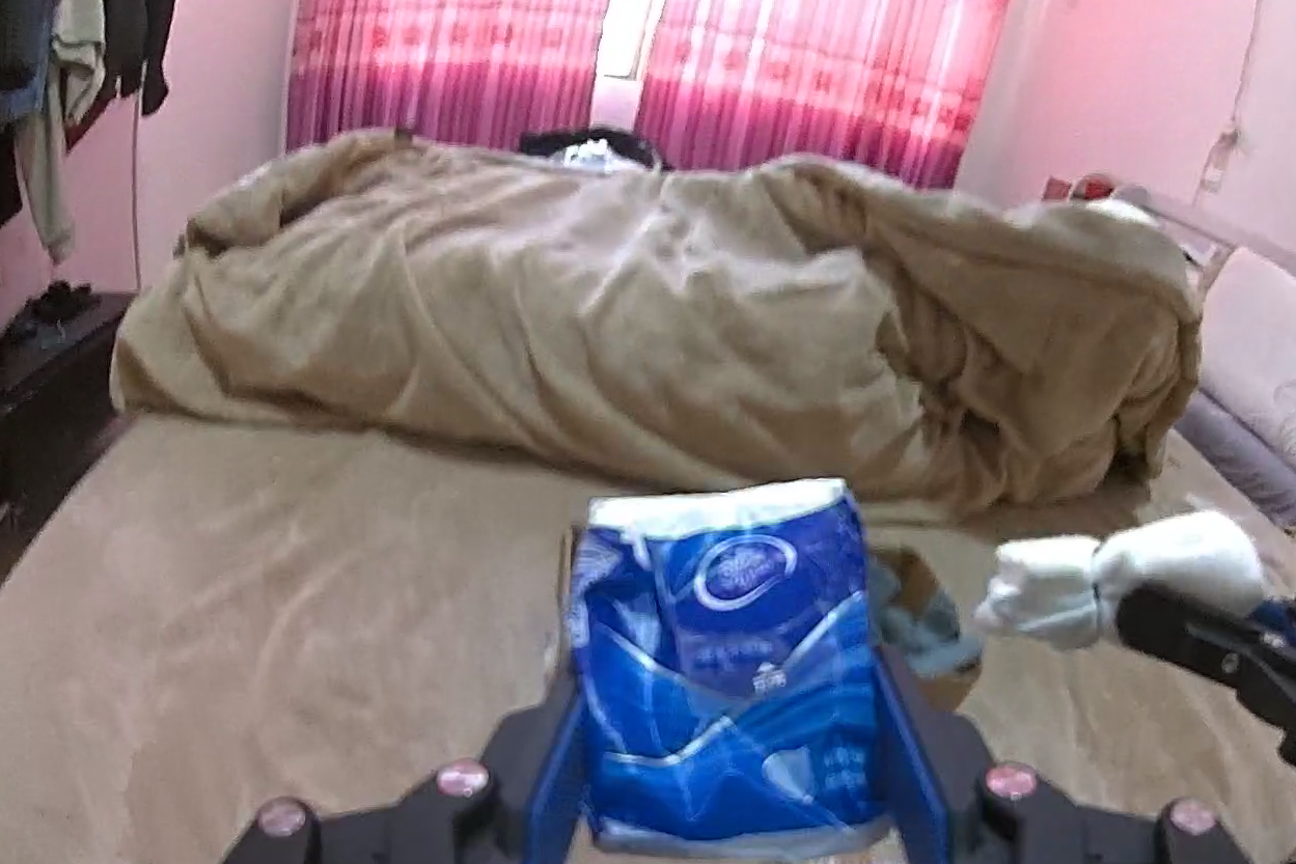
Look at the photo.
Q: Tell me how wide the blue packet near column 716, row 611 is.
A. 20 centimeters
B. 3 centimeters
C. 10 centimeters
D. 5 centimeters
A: D. 5 centimeters
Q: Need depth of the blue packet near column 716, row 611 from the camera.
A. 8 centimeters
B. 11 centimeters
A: B. 11 centimeters
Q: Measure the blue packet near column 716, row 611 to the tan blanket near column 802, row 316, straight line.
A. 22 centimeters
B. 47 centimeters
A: B. 47 centimeters
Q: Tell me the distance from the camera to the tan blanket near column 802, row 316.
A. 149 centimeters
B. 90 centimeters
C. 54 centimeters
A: C. 54 centimeters
